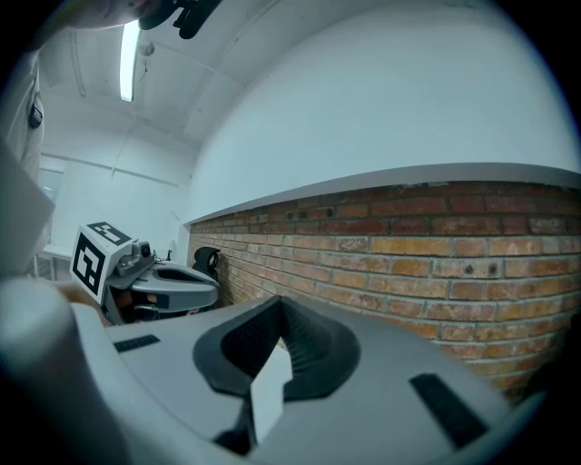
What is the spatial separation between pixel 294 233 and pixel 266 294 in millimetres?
330

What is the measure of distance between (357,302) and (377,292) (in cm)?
7.0

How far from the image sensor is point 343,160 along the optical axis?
0.33 meters

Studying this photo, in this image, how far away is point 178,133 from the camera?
5.371ft

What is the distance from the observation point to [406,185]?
33.4 cm

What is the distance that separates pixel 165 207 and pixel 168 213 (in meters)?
0.10

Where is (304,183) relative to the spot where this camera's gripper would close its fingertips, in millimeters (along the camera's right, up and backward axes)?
(49, 198, -297)

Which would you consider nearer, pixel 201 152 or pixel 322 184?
pixel 322 184

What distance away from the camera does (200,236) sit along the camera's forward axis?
4.674 feet

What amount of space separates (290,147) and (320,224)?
313mm

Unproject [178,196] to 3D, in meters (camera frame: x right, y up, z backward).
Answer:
(-1.709, 0.532, -1.715)

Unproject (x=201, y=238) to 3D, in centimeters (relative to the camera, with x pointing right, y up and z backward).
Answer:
(-97.9, -7.5, -136.1)

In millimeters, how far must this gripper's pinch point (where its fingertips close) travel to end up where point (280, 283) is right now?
511

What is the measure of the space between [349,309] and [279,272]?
0.33 meters

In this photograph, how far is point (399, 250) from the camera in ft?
1.08

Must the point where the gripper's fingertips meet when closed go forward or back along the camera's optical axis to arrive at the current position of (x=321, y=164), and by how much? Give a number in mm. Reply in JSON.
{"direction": "forward", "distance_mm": 263}

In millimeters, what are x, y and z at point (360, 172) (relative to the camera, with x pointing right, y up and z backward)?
(171, 145, -299)

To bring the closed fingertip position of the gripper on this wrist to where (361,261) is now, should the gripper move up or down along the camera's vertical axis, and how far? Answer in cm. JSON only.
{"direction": "down", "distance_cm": 3.9}

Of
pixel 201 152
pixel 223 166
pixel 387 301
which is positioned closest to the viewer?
pixel 387 301

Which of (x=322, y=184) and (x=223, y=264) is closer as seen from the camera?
(x=322, y=184)

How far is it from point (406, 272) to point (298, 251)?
0.39 meters

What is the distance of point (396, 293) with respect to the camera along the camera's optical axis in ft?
1.03

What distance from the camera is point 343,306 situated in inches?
15.83

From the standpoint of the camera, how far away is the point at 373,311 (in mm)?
342

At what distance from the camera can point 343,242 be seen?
44.3 centimetres

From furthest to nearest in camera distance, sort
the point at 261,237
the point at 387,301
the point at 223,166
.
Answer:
1. the point at 223,166
2. the point at 261,237
3. the point at 387,301

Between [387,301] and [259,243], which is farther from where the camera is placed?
[259,243]
